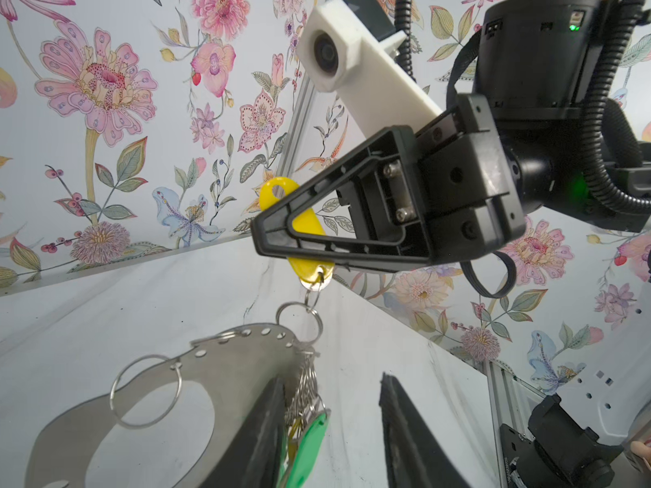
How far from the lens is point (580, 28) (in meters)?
0.137

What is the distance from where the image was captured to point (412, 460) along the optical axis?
0.203ft

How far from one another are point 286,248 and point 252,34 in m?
0.650

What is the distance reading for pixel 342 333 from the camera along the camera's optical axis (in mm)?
588

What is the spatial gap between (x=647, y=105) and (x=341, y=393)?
770mm

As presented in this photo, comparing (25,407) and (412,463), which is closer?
(412,463)

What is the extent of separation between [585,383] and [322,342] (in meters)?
0.396

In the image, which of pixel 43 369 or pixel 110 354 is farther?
pixel 110 354

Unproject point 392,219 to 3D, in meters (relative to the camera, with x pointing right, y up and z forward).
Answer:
(0.033, 0.011, 0.134)

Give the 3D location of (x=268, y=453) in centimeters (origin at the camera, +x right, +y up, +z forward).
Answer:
(-1.5, -5.2, 7.4)

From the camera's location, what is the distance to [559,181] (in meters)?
0.182

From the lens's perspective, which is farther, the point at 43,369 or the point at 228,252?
the point at 228,252

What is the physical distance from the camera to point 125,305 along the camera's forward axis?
454 mm

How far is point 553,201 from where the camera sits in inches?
7.39

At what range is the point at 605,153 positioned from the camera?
6.81 inches

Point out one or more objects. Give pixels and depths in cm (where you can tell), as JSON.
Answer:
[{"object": "keyring", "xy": [234, 363]}, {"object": "yellow tag", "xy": [276, 190], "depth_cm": 13.2}, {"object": "green tag", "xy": [306, 443]}]

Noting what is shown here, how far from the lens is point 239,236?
832 mm

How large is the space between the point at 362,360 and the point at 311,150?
0.577m
